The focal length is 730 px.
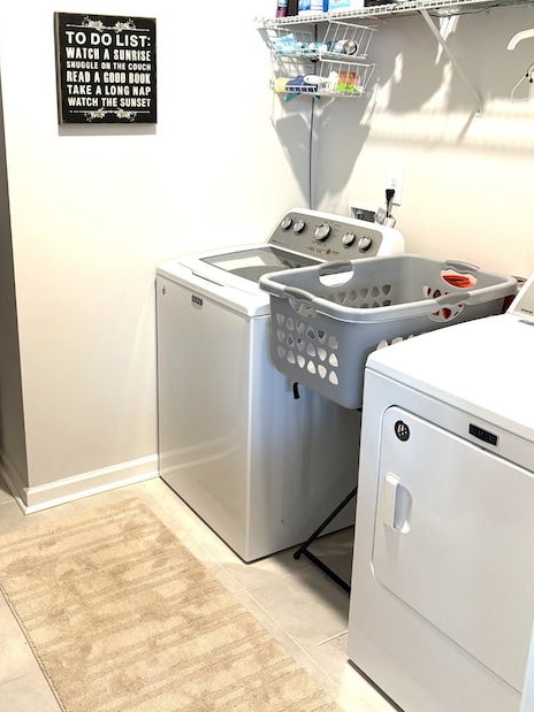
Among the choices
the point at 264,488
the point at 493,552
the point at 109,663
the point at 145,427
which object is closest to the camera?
the point at 493,552

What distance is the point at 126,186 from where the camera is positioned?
101 inches

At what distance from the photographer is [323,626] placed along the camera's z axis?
2.22 m

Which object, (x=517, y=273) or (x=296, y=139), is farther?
(x=296, y=139)

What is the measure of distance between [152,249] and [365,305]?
0.85m

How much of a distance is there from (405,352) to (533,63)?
0.99m

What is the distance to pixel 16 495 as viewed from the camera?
2.80 meters

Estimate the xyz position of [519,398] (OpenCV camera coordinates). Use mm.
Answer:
(523, 86, 1547)

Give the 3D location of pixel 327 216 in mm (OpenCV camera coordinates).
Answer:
(229, -530, 2751)

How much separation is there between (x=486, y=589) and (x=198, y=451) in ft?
4.24

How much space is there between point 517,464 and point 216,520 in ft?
4.53

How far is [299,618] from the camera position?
225 centimetres

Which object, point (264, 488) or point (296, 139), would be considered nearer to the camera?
point (264, 488)

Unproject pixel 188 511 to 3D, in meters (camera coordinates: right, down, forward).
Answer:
(-0.30, 0.59, 2.79)

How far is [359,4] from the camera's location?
2344 mm

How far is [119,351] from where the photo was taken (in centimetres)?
276

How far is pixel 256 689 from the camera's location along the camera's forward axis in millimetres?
1974

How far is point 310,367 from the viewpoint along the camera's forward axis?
2057mm

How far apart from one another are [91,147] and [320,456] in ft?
4.34

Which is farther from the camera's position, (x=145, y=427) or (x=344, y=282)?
(x=145, y=427)

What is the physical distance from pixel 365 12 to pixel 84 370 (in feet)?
5.19

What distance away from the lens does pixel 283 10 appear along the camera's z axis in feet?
8.69

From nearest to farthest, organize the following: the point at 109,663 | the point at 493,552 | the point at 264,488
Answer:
the point at 493,552 < the point at 109,663 < the point at 264,488
